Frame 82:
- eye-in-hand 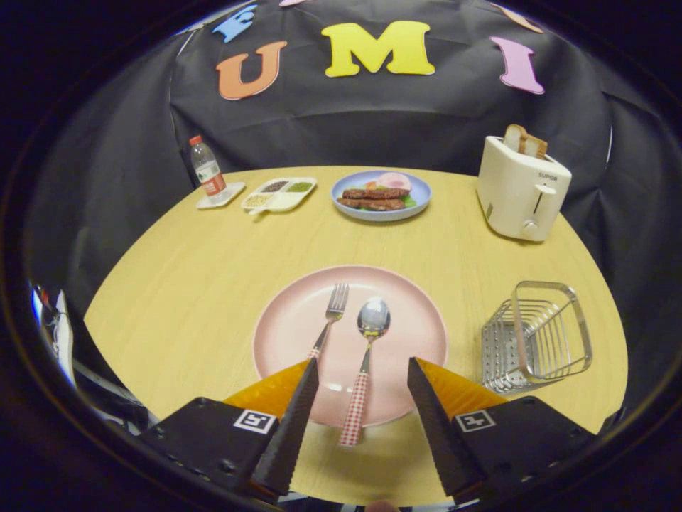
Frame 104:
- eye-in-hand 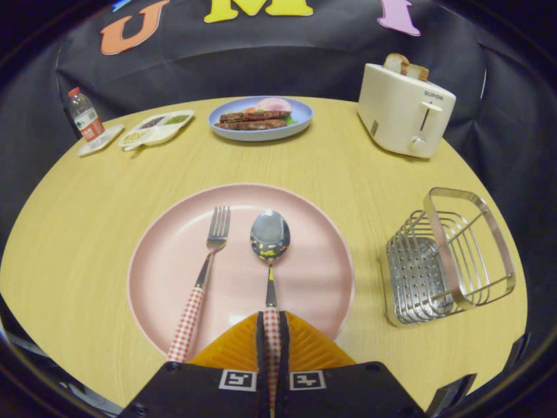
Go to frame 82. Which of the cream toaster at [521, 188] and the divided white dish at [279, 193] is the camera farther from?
Farther: the divided white dish
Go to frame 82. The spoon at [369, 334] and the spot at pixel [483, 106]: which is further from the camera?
The spot at pixel [483, 106] is the farther one.
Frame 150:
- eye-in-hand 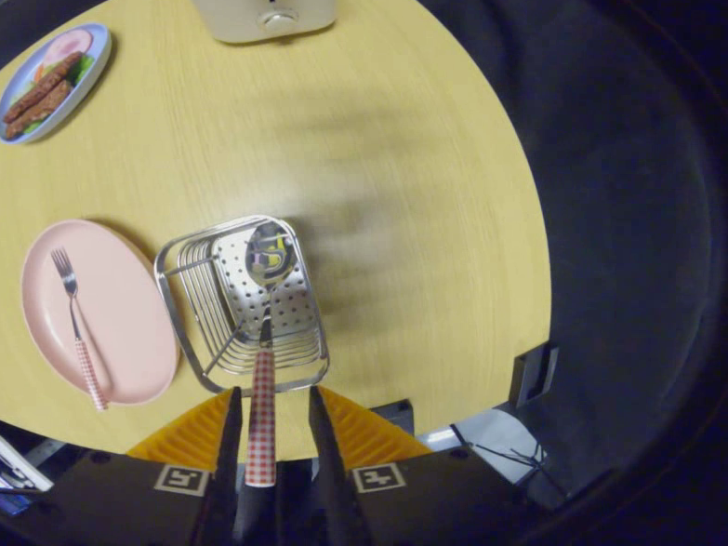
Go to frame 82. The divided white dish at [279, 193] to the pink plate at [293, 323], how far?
It comes to 35.7 cm.
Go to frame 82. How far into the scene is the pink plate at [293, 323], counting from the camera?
24.3 cm from the camera.
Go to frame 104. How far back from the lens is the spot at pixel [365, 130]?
38.7 cm, roughly.
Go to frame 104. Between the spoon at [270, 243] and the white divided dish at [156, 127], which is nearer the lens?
The spoon is closer.
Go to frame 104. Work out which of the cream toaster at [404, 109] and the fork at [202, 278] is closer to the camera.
It's the fork.
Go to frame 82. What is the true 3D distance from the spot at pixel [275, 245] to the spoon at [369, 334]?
approx 23.0 cm
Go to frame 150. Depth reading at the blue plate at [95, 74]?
It's roughly 13.6 cm from the lens.
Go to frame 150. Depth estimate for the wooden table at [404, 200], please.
Around 24.7 cm.
